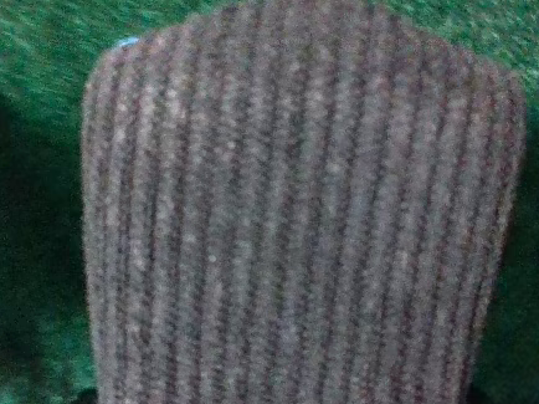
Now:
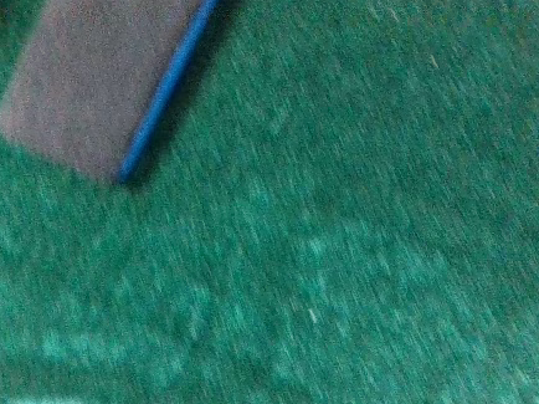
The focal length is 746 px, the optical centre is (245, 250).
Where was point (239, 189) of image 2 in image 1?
out of view
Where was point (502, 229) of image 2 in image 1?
out of view
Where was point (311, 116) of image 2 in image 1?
out of view
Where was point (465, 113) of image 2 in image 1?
out of view
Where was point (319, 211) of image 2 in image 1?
out of view
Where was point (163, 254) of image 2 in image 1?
out of view
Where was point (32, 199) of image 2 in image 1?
out of view
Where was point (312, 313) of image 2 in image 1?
out of view
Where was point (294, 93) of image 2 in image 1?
out of view
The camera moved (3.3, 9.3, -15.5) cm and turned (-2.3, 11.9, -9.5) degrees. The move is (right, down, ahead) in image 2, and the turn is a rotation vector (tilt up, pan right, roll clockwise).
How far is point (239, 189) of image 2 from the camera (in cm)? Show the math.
Match in image 1: out of view, so can't triangulate
Estimated depth ≈ 31.9 cm
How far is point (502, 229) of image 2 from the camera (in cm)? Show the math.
Match in image 1: out of view, so can't triangulate
Estimated depth ≈ 31.1 cm
